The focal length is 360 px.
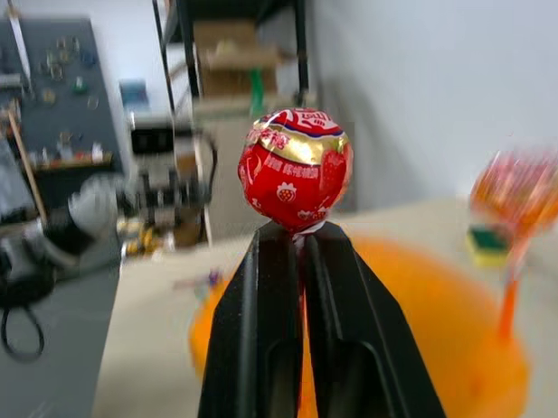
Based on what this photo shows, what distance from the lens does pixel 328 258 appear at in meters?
0.073

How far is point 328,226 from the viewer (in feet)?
0.280

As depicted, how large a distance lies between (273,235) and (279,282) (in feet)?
0.050

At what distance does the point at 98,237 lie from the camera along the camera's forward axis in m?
0.398

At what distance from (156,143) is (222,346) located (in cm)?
33.6

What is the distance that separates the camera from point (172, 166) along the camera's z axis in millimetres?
369

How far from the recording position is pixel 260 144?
0.253 feet

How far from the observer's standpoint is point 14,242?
1.211 ft

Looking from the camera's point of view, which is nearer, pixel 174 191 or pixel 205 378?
pixel 205 378

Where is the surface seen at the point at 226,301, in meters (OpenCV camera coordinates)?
(-0.010, 0.017, 0.065)

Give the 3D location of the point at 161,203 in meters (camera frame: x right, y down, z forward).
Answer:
(-0.121, -0.006, 0.363)

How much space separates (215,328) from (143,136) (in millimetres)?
334

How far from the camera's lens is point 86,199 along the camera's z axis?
0.383 meters

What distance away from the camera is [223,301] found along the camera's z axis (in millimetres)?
66

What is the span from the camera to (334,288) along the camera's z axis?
0.066 m

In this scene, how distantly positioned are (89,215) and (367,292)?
387mm

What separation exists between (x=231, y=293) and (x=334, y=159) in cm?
3.4

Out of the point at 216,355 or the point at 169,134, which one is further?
the point at 169,134

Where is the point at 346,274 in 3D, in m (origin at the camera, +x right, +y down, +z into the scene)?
(0.013, 0.013, 0.069)

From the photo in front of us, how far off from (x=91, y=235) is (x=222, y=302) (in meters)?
0.381

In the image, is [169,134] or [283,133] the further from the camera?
[169,134]
